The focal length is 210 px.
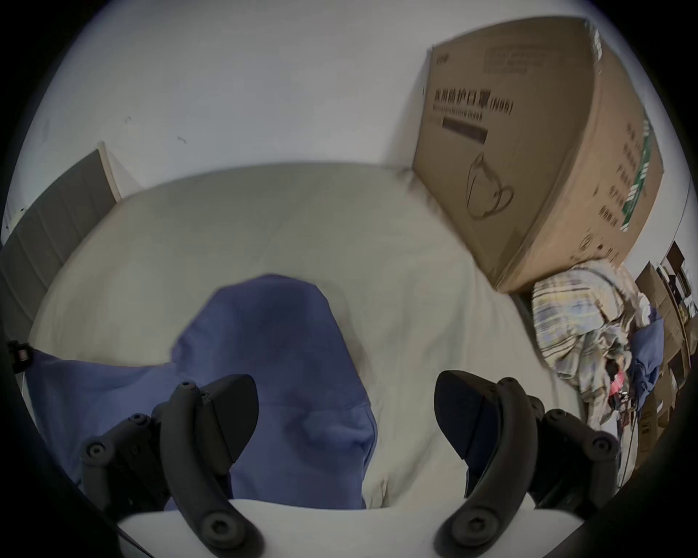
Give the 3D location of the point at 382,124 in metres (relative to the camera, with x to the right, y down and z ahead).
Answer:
(0.116, -0.534, 0.575)

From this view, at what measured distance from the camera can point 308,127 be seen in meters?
0.573

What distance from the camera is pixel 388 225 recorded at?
36.1 cm

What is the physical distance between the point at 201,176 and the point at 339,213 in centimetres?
58.1

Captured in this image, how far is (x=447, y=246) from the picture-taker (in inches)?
13.19

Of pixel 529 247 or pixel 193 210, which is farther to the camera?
pixel 193 210

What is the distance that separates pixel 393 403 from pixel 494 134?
412mm

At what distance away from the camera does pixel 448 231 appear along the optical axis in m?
0.371

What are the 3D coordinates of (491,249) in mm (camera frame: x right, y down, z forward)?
(228, -48, 279)

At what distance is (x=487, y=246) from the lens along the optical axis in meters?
0.289

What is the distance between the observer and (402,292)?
0.841ft

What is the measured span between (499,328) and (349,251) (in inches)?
9.46

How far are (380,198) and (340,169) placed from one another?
0.215 m

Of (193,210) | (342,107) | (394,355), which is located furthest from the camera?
(342,107)

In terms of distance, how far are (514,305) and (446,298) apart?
13.1 centimetres

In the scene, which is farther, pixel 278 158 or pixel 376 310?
pixel 278 158

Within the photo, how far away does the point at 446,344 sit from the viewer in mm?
209

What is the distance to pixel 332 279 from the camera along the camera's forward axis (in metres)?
0.263

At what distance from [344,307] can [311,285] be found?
0.051 metres

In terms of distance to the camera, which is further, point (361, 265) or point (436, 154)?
point (436, 154)

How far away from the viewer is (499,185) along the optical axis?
24.6 centimetres

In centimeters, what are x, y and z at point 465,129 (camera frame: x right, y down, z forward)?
(23.6, -30.5, 30.4)

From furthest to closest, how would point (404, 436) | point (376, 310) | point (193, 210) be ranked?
1. point (193, 210)
2. point (376, 310)
3. point (404, 436)
